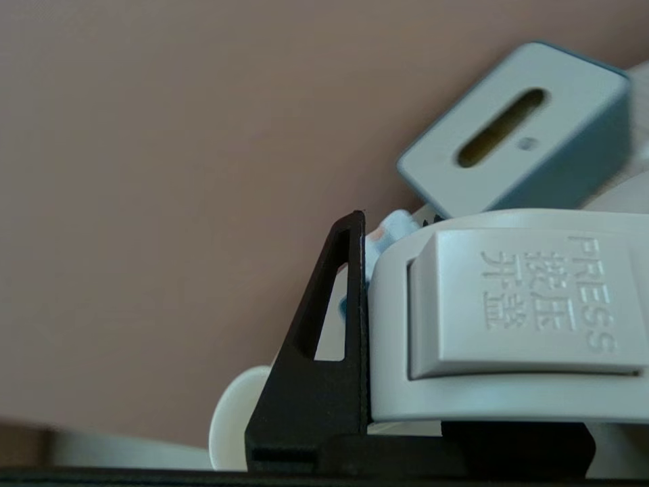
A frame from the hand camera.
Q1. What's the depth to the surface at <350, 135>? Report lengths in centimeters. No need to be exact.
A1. 41 centimeters

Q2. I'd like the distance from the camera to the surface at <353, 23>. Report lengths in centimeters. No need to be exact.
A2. 34 centimeters

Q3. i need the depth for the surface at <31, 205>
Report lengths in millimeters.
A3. 364 millimeters

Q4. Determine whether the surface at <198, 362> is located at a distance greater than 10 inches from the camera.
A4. Yes

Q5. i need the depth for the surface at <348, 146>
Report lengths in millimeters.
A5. 417 millimeters

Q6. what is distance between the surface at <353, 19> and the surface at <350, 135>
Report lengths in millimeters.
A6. 101 millimeters

